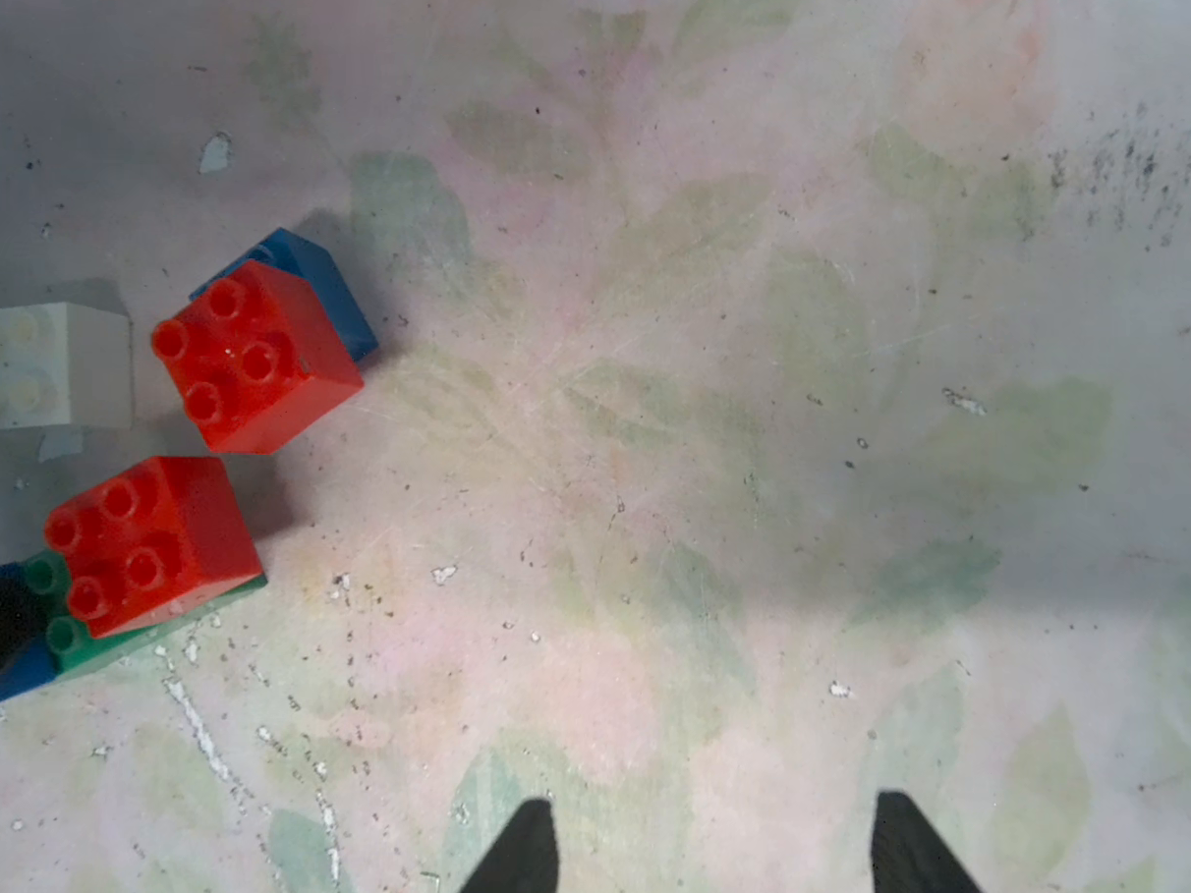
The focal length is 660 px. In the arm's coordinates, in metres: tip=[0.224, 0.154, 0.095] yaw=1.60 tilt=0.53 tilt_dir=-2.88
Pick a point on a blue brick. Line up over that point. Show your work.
Blue brick: at (300, 257)
Going straight down, the gripper lands at: (739, 655)
Offset right in the picture ≈ -0.117 m
Offset up in the picture ≈ 0.099 m
Picture right, in the arm's axes = (cos(yaw), sin(yaw)) = (cos(1.60), sin(1.60)) = (-0.029, 1.000)
Picture up, in the arm's axes = (-sin(yaw), cos(yaw)) = (-1.000, -0.029)
Move = offset right · picture right + offset up · picture up = -0.117 · (-0.029, 1.000) + 0.099 · (-1.000, -0.029) = (-0.096, -0.120) m
Target = tip + move = (0.224, 0.154) + (-0.096, -0.120) = (0.128, 0.034) m
Distance to move = √((-0.096)² + (-0.120)²) = 0.154 m
Lined up already (within 0.02 m)? 0.154 ≥ 0.02, so no
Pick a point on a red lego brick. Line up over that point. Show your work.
Red lego brick: at (254, 356)
Going straight down, the gripper lands at: (739, 655)
Offset right in the picture ≈ -0.110 m
Offset up in the picture ≈ 0.071 m
Picture right, in the arm's axes = (cos(yaw), sin(yaw)) = (cos(1.60), sin(1.60)) = (-0.029, 1.000)
Picture up, in the arm's axes = (-sin(yaw), cos(yaw)) = (-1.000, -0.029)
Move = offset right · picture right + offset up · picture up = -0.110 · (-0.029, 1.000) + 0.071 · (-1.000, -0.029) = (-0.068, -0.112) m
Target = tip + move = (0.224, 0.154) + (-0.068, -0.112) = (0.156, 0.042) m
Distance to move = √((-0.068)² + (-0.112)²) = 0.131 m
Lined up already (within 0.02 m)? 0.131 ≥ 0.02, so no
